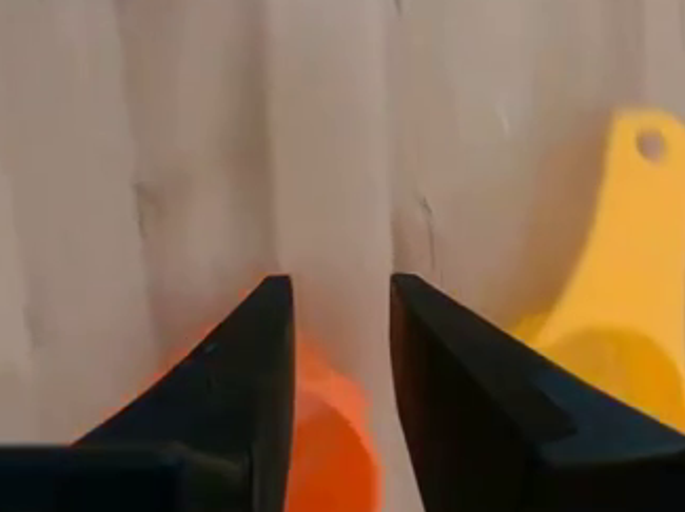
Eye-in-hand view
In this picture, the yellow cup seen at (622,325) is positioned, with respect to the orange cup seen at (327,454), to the right.
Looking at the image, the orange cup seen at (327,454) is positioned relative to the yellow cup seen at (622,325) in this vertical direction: down.
